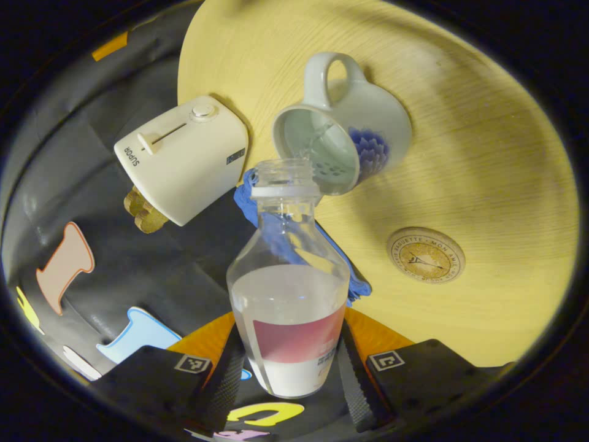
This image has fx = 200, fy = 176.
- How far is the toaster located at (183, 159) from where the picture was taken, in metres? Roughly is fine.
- 0.20 metres
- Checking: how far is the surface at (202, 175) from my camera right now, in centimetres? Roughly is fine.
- 24 centimetres
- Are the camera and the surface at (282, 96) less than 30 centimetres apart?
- yes
